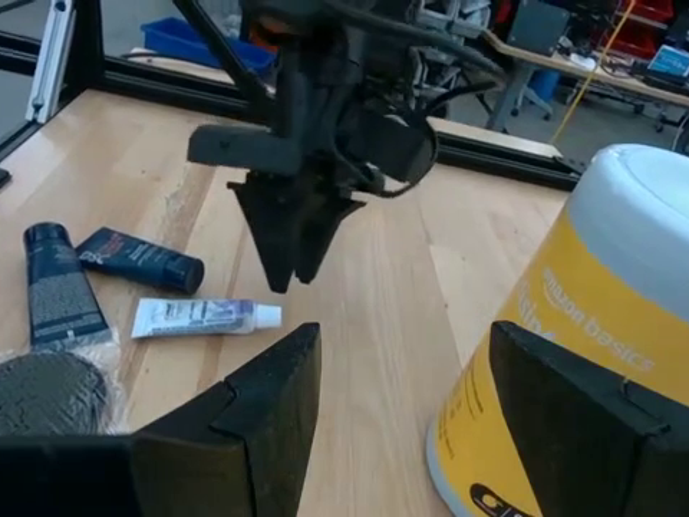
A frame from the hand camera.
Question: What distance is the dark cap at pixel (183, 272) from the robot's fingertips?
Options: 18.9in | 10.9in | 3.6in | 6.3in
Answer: 10.9in

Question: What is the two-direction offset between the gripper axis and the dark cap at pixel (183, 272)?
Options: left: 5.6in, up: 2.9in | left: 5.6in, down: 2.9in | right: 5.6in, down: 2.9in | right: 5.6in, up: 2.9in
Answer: left: 5.6in, down: 2.9in

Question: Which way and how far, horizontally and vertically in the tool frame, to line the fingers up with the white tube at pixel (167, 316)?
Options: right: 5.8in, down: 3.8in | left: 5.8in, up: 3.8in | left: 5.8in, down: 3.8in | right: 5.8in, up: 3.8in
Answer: left: 5.8in, down: 3.8in

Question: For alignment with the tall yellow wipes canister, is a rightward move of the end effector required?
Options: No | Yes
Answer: Yes

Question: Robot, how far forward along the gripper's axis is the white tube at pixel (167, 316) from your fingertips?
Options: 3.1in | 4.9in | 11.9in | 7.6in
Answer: 7.6in

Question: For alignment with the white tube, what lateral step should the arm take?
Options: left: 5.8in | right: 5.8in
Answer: left: 5.8in

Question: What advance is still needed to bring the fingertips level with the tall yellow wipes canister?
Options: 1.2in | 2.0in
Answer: 2.0in

